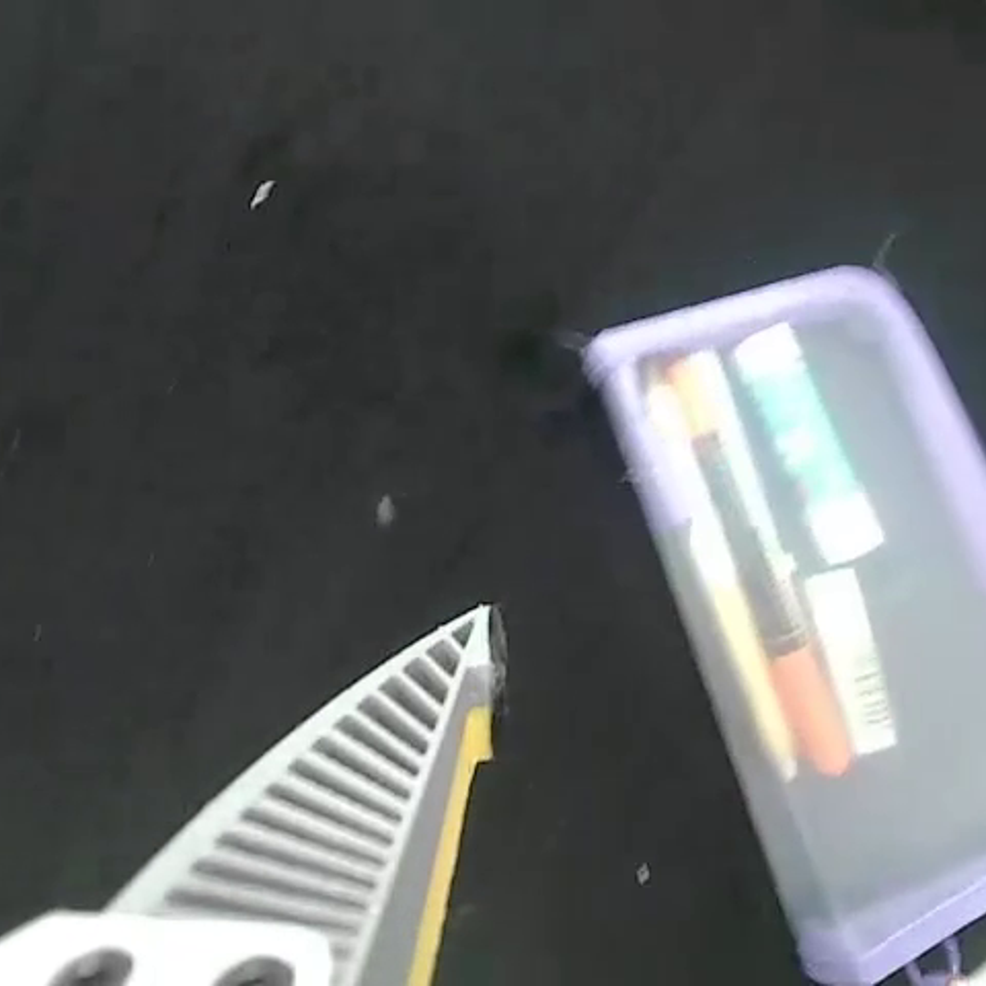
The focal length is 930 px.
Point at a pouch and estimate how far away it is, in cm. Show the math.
Position in the image: (931, 678)
Edges: (758, 290), (985, 913)
Apparent size = sqrt((985 - 758)^2 + (913 - 290)^2) = 663 px
True size: about 22.8 cm
Distance from the camera = focal length * true size / apparent size = 930 * 22.8 / 663 = 32.0 cm
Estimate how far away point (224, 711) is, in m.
0.278
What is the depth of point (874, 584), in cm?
33.3
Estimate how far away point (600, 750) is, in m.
0.301
